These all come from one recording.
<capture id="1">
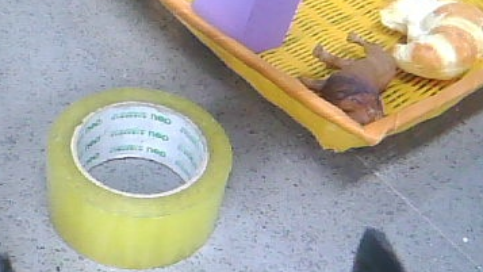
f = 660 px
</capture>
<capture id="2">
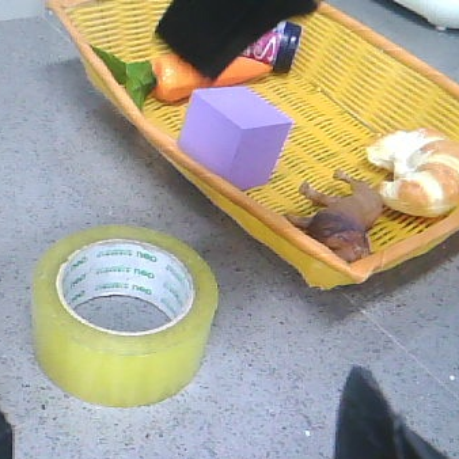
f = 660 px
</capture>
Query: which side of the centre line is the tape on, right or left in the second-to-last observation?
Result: left
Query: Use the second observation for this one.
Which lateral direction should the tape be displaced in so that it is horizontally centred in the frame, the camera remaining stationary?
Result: right
